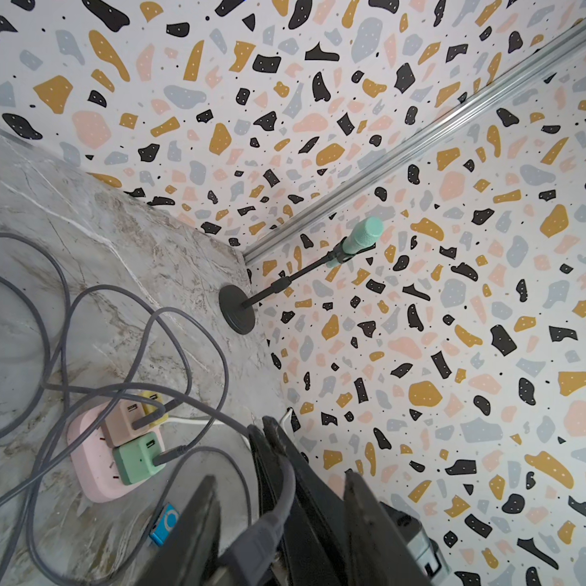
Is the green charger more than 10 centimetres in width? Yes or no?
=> no
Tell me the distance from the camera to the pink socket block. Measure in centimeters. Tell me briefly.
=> Depth: 34.7 centimetres.
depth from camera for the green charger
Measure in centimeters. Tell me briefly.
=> 34.8 centimetres.
